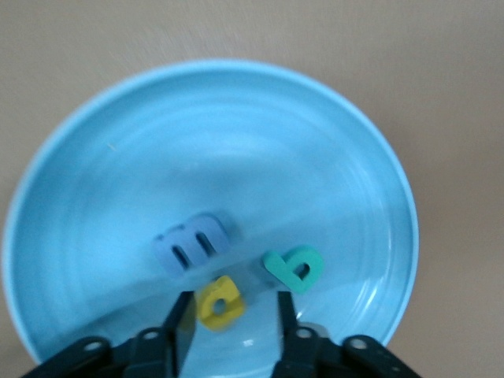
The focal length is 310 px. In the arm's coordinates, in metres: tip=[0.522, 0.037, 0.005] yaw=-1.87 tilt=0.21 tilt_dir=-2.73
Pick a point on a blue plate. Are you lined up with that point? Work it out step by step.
Blue plate: at (237, 142)
Spot straight below the gripper: (235, 307)
Offset right in the image ≈ 0.005 m
Offset up in the image ≈ 0.087 m
Image right, in the arm's axes = (cos(yaw), sin(yaw)) = (cos(-1.87), sin(-1.87)) = (-0.295, -0.956)
Image up, in the arm's axes = (-sin(yaw), cos(yaw)) = (0.956, -0.295)
Move = offset right × image right + offset up × image up = 0.005 × (-0.295, -0.956) + 0.087 × (0.956, -0.295) = (0.082, -0.030) m
New position = tip + move = (0.522, 0.037) + (0.082, -0.030) = (0.604, 0.007) m
Distance to move = √(0.082² + (-0.030)²) = 0.087 m
Lined up (within 0.02 m)? 0.087 ≥ 0.02, so no
